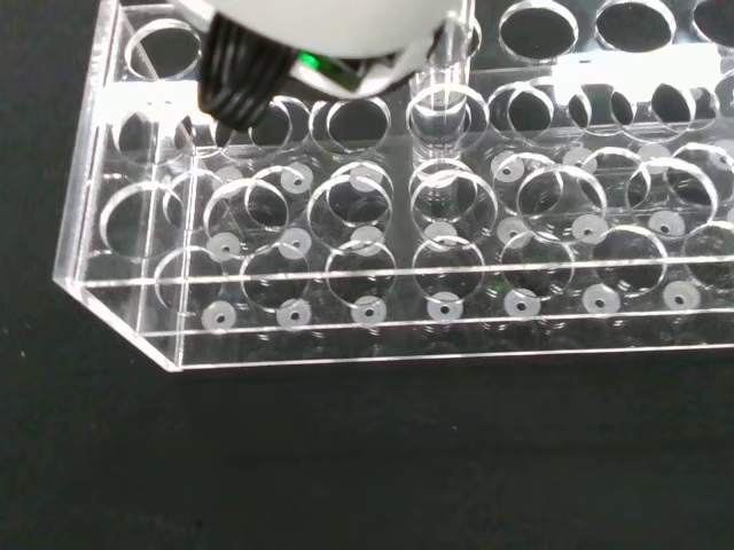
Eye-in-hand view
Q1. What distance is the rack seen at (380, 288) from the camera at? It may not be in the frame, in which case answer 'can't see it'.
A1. 22.6 cm

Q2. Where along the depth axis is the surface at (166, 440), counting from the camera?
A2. 21.7 cm

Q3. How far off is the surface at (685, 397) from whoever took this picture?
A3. 21.2 cm

